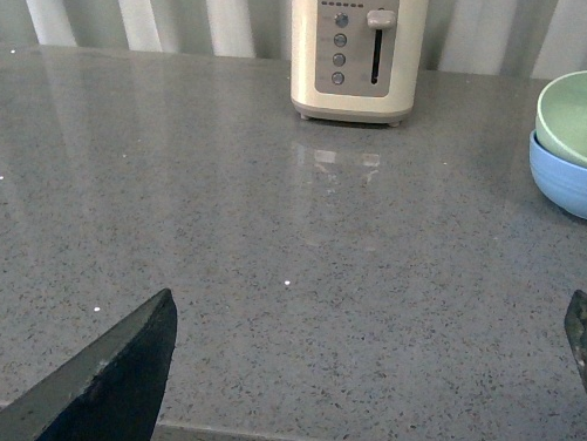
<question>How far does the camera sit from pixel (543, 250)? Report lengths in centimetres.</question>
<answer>36.1 cm</answer>
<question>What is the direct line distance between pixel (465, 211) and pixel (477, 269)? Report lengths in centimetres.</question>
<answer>8.0 cm</answer>
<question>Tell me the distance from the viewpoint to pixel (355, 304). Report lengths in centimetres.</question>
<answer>31.3 cm</answer>
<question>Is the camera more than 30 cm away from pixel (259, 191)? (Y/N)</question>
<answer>Y</answer>
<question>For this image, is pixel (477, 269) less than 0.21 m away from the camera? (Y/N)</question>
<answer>N</answer>
